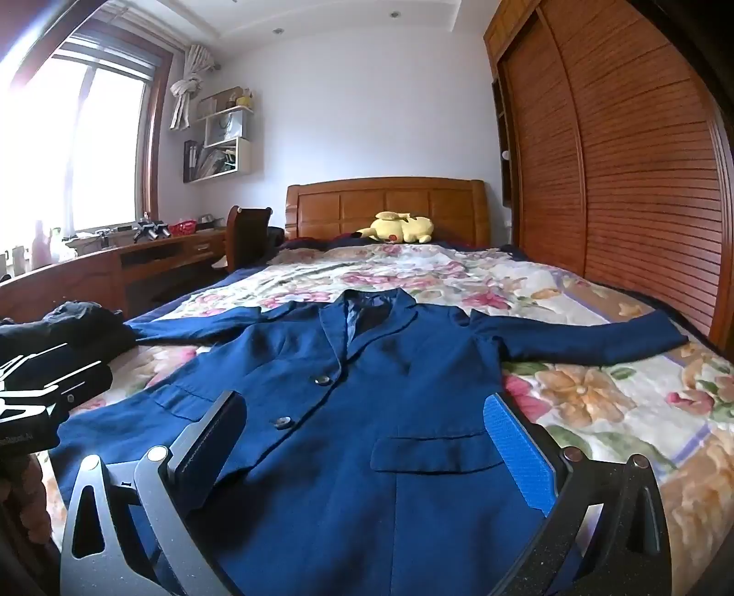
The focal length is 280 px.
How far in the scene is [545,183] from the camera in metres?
1.096

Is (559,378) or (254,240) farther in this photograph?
(254,240)

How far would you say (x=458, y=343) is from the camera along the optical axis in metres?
0.398

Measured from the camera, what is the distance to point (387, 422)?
0.268 meters

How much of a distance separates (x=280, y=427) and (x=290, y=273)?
1.016 m

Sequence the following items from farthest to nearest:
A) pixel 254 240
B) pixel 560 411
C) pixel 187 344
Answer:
pixel 254 240
pixel 187 344
pixel 560 411

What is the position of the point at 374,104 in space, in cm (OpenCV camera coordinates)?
(7.0, -155.6, 170.3)

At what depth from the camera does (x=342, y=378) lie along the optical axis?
367 mm

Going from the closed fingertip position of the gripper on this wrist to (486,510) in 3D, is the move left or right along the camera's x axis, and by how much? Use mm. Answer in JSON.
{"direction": "right", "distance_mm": 83}

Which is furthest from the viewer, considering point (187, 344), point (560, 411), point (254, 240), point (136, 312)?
point (254, 240)

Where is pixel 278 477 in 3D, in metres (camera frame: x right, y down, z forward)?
(-0.068, 0.130, 0.190)

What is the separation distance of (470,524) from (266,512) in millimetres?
141

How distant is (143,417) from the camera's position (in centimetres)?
24.9

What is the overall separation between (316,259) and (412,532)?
1449mm

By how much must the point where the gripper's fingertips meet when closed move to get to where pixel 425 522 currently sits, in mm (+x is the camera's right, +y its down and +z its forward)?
(39, 102, 17)

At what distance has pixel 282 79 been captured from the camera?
166.9 cm

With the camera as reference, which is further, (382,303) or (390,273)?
(390,273)

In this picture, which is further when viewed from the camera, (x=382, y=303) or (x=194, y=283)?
(x=194, y=283)

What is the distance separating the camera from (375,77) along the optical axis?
162.6cm

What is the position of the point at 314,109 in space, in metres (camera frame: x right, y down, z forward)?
(-0.388, -1.569, 1.751)

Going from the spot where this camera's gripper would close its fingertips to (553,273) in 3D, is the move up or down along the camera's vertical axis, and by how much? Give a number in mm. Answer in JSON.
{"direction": "up", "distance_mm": 152}

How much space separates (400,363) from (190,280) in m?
1.655

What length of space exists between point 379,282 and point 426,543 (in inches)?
35.19

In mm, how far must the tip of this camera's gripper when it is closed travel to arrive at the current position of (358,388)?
218

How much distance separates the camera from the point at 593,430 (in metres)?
0.211

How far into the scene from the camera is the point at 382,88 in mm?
1652

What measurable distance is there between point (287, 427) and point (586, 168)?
1.221 meters
